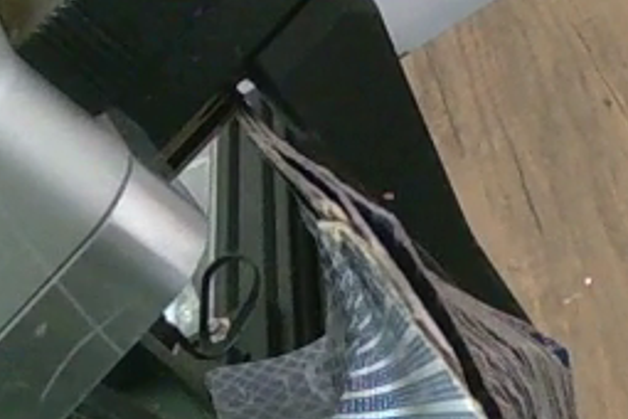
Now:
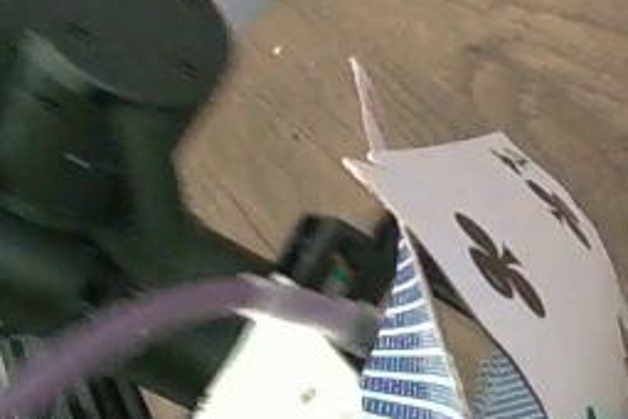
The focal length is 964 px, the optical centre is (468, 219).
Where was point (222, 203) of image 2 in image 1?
[498, 146]
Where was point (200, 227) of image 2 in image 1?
moved
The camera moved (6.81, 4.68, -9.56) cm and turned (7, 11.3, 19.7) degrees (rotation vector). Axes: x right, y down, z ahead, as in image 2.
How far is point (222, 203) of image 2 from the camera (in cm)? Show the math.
Same point in image 1: (498, 146)
Lens distortion: small
With the camera's turn undone = (498, 146) rotated by (-7, -11.3, -19.7) degrees = (303, 289)
Parallax in y = 289 - 203 = 86 px
Pixels from centre = 289 - 219 = 70 px
Depth = (focal length × move down - pixels from centre × move ahead) / parallax = (964 × 4.68 - 70 × (-9.56)) / 86 = (4511.52 - (-669.2)) / 86 = 5180.72 / 86 = 60.2 cm
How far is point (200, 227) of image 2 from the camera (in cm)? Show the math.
Same point in image 1: it moved, so can't triangulate
Estimated depth ≈ 29.6 cm
